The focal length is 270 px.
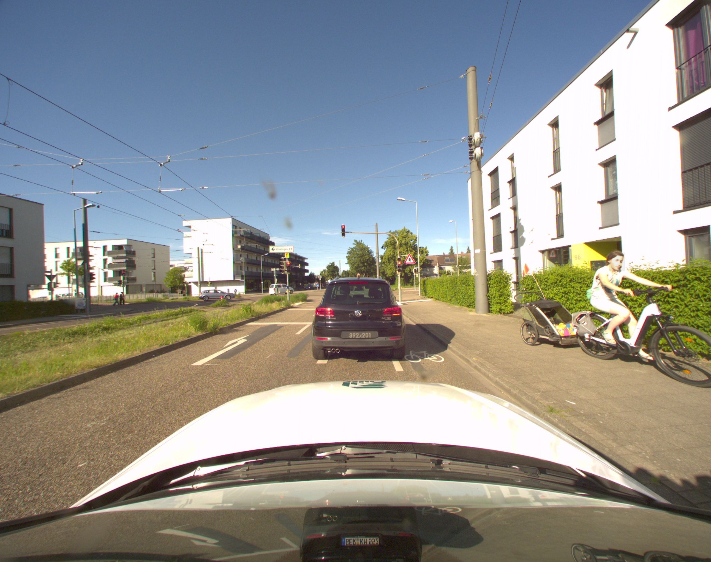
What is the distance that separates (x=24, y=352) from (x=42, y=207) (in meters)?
24.4

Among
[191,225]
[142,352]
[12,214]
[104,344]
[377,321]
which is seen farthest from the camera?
[191,225]

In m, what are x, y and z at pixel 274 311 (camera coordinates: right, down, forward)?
(-4.45, 1.64, 13.77)

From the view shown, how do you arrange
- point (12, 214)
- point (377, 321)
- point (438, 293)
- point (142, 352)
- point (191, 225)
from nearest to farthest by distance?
point (377, 321) → point (142, 352) → point (438, 293) → point (12, 214) → point (191, 225)

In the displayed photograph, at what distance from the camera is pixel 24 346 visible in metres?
7.69

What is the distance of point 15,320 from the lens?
17075mm

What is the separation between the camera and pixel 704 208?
6700mm

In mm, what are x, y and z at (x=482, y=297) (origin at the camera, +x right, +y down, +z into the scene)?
(4877, 698, 10672)

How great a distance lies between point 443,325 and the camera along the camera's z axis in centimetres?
853

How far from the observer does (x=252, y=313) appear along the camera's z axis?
11646 mm

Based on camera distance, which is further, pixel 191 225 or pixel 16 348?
pixel 191 225

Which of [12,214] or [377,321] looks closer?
[377,321]

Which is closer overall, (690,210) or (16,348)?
(690,210)

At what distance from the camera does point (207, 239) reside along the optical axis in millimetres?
57041

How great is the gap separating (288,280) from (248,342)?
70990mm

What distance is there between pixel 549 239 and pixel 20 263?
35.9m

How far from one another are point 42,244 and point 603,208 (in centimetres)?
3713

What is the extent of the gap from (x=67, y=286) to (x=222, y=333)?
80.1m

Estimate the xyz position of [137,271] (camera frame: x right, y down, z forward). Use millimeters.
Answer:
(-51674, -1822, 61500)

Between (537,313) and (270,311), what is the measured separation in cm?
1138

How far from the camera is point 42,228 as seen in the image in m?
22.0

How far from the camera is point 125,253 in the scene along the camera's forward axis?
5835 cm

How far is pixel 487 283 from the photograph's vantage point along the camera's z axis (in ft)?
35.4
